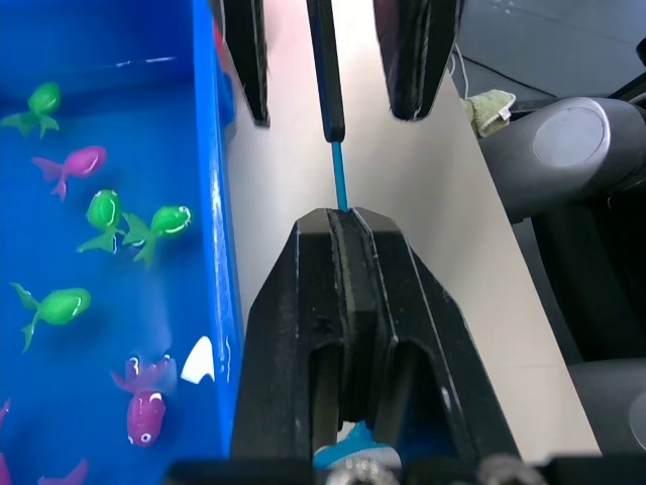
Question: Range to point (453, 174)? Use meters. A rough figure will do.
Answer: ~0.27m.

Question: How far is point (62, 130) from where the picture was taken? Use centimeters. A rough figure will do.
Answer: ~24cm.

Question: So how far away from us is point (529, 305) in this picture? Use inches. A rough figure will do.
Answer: ~9in.

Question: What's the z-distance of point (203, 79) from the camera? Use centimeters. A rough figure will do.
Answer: ~17cm.

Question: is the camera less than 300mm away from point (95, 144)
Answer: Yes.

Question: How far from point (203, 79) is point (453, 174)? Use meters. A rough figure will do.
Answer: ~0.18m.

